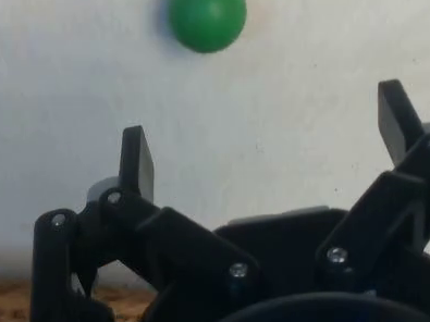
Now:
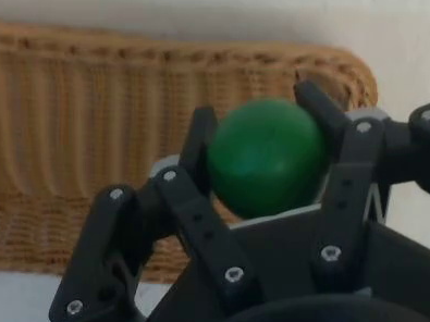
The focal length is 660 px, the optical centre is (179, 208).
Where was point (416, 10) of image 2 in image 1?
hidden
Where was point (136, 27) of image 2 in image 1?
[103, 281]
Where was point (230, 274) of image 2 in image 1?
moved
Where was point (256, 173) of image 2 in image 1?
out of view
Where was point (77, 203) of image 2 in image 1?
out of view
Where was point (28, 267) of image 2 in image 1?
out of view
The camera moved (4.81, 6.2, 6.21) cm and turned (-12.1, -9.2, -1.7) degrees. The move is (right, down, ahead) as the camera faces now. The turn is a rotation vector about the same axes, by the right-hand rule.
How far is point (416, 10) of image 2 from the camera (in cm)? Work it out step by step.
Same point in image 1: hidden, so can't triangulate
Depth ≈ 38.8 cm
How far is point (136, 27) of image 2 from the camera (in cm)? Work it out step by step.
Same point in image 1: (103, 281)
Lens distortion: small
Without the rotation = (103, 281) rotated by (12.1, 9.2, 1.7) degrees = (210, 140)
Disparity in y = 140 - 27 = 113 px
Pixels from centre = 140 - 208 = -68 px
Depth = (focal length * move down - pixels from centre * move ahead) / disparity = (660 * 6.2 - (-68) * 6.21) / 113 = (4092 - (-422.28)) / 113 = 4514.28 / 113 = 39.9 cm
